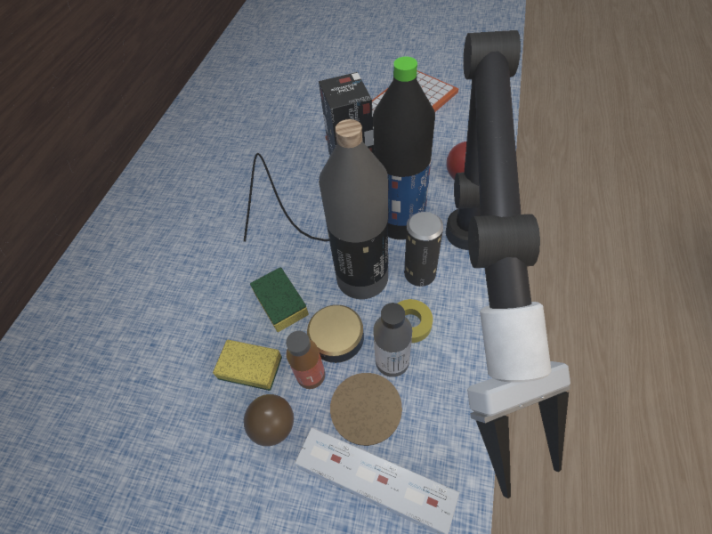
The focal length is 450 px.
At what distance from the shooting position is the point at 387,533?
1.828 ft

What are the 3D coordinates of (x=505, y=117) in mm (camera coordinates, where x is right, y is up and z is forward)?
(174, 174, 530)

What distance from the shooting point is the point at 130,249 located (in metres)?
0.83

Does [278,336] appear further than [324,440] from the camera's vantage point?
Yes

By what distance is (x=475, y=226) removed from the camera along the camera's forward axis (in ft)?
1.56

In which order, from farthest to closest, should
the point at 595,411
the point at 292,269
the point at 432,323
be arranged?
the point at 595,411
the point at 292,269
the point at 432,323

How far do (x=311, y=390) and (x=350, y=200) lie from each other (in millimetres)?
291

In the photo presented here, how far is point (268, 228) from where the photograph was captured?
0.84 meters

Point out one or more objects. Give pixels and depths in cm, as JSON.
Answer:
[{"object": "coaster", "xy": [366, 408], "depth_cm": 64.0}, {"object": "bottle", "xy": [304, 360], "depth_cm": 59.0}]

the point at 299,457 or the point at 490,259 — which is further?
the point at 299,457

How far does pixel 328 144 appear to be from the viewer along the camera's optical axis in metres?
0.84

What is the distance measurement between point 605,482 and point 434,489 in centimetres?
90.6

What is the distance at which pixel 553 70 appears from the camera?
2.19 m

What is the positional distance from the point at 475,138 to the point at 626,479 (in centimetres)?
106.8

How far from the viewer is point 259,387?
2.185 ft

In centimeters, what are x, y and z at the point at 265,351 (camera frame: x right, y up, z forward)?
(-13.4, -12.5, 67.5)

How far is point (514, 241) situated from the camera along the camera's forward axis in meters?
0.46

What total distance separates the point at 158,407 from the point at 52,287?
32.5 cm
